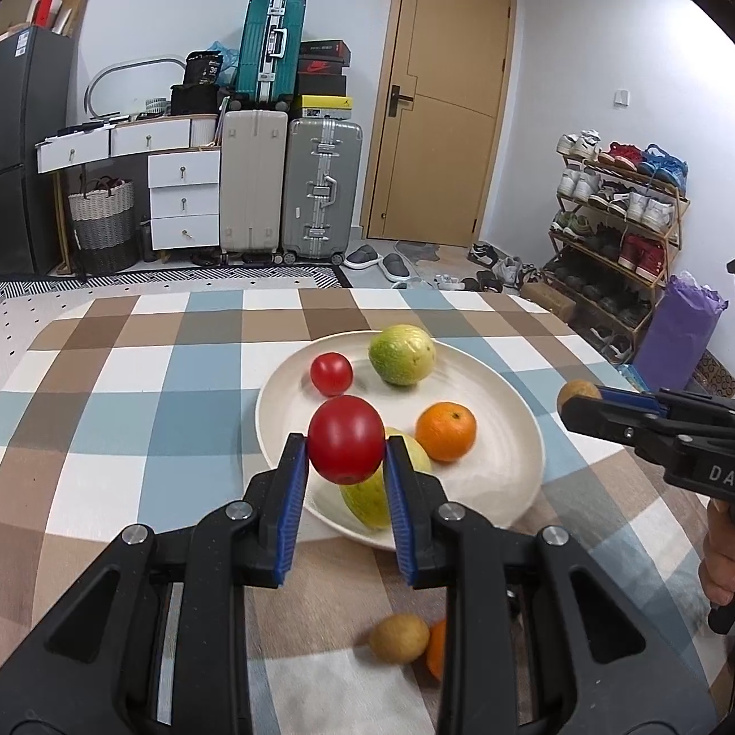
For the red tomato near (347, 440), the width is 1.1 in.
In camera coordinates, the orange near (447, 427) has a depth of 9.3 in.
In this photo, of the cream plate near (497, 478) and the yellow-green fruit near (366, 498), the one closer to the camera is the yellow-green fruit.
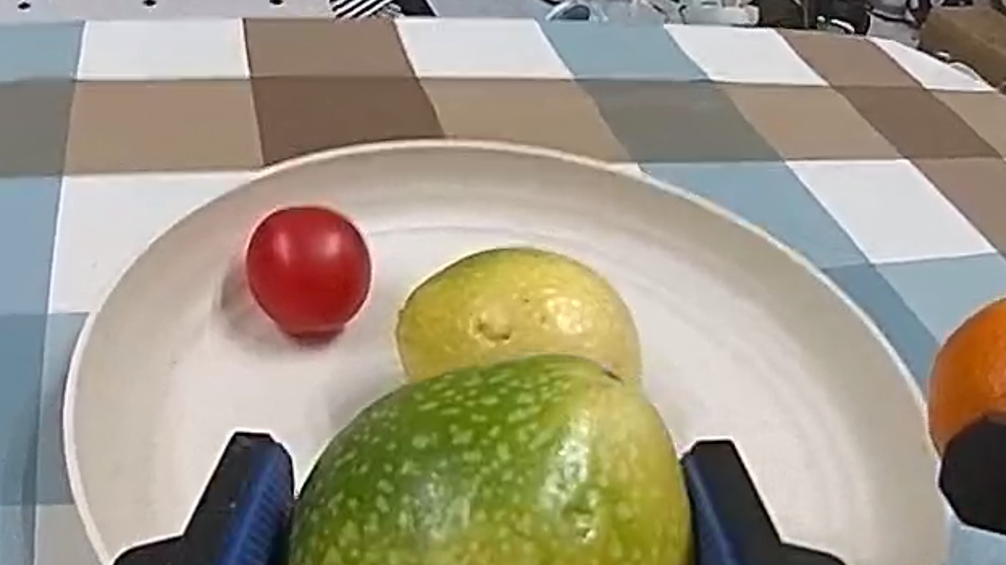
In camera coordinates, the red tomato near (307, 257) has a depth of 10.7 in.
In this photo, of the cream plate near (754, 351) and the yellow-green fruit near (512, 301), the one closer to the camera is the yellow-green fruit.
